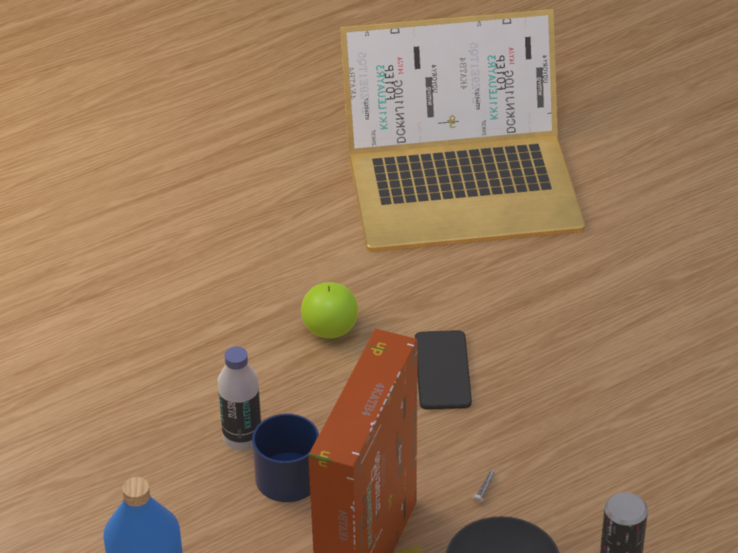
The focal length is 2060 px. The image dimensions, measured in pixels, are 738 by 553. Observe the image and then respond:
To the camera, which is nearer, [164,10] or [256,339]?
[256,339]

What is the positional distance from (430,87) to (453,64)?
0.171 ft

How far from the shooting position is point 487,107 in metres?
3.21

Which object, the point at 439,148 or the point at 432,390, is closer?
the point at 432,390

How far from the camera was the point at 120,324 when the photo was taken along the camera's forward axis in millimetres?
2950

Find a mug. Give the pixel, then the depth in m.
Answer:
(284, 456), 2.753 m

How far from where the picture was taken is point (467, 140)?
3221mm

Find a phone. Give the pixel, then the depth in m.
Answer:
[443, 370], 2.862 m

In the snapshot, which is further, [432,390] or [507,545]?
[432,390]

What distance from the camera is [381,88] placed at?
125.13 inches

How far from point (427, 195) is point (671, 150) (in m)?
0.40

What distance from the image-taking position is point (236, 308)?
2972 mm

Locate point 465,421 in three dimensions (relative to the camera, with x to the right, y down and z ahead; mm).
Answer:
(131, 198, 2802)

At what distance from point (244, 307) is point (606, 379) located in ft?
1.75

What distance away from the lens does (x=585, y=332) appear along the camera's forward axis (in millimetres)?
2925

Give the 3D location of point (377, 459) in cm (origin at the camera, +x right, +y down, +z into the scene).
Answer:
(1.1, 21.8, 244.3)

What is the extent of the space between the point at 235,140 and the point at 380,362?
0.88 metres

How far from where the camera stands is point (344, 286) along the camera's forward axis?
9.549 ft

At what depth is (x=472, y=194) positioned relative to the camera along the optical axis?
313.1cm
